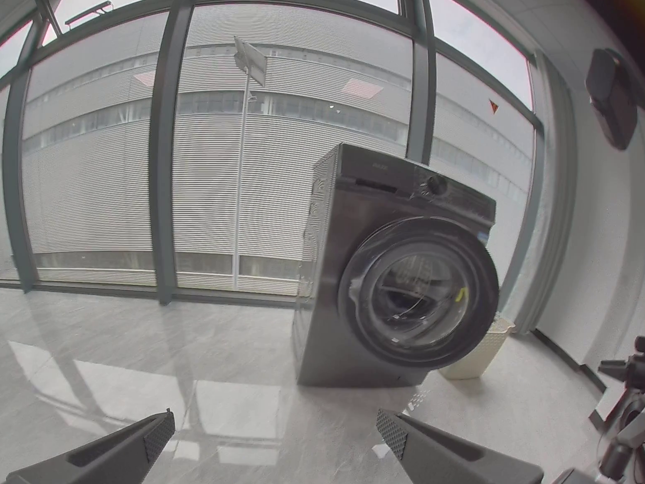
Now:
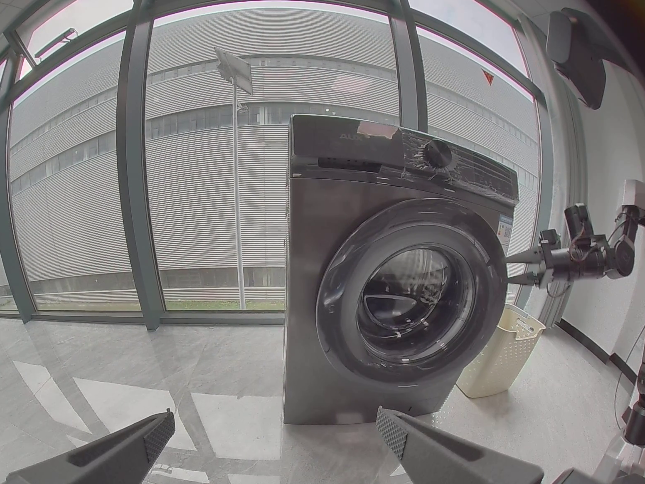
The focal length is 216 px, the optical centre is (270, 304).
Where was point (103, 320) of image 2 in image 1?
[112, 293]
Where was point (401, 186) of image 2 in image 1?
[410, 205]
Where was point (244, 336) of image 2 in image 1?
[253, 315]
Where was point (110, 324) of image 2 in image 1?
[120, 297]
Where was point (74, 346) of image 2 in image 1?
[85, 316]
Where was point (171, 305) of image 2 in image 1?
[182, 283]
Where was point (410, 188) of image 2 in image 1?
[416, 207]
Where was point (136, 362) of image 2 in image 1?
[153, 332]
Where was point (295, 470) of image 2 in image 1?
[307, 422]
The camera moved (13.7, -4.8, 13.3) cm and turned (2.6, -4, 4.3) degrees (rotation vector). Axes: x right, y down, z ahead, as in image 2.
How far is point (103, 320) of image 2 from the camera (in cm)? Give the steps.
In image 1: (112, 293)
Lens distortion: too large to triangulate
Depth ≈ 130.8 cm
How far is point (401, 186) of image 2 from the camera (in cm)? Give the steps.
In image 1: (410, 205)
Lens distortion: too large to triangulate
Depth ≈ 34.1 cm
